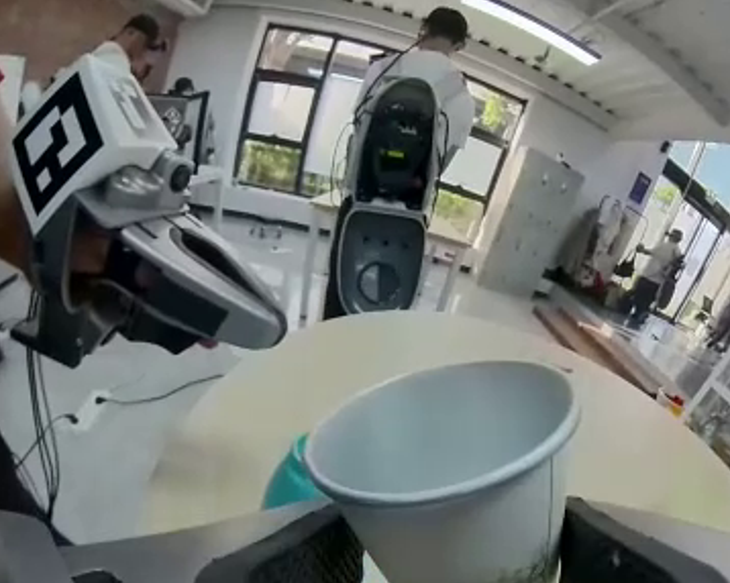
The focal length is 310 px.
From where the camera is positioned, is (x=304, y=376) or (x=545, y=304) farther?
(x=545, y=304)

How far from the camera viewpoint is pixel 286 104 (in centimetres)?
406.5

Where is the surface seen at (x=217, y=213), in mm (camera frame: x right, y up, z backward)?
(-1615, 867, -3439)

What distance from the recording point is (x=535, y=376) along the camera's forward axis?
83 millimetres

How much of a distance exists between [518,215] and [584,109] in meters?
1.796

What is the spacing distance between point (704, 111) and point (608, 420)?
3415mm

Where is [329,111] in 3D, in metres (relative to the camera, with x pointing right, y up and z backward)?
(-0.556, 2.366, -4.039)

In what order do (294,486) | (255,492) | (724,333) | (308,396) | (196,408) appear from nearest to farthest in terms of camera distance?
(294,486), (255,492), (196,408), (308,396), (724,333)

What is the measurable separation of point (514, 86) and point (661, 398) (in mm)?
4002

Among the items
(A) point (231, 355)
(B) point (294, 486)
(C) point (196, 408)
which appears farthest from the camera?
(A) point (231, 355)

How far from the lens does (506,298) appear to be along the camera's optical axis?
368.6 centimetres

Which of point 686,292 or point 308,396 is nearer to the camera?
point 308,396

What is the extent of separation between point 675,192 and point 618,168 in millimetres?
1554

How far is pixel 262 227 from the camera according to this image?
4016 mm

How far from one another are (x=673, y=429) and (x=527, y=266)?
370.8cm

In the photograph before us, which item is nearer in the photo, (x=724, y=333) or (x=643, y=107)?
(x=643, y=107)

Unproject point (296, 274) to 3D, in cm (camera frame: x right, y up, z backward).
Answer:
(-62.5, 16.3, -294.5)

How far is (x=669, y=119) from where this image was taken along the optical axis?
7.220 ft

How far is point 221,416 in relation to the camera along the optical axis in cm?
32.9

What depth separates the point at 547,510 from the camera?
5.3cm

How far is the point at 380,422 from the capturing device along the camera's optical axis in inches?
3.71

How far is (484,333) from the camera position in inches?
26.30

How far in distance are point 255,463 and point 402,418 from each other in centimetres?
25.8
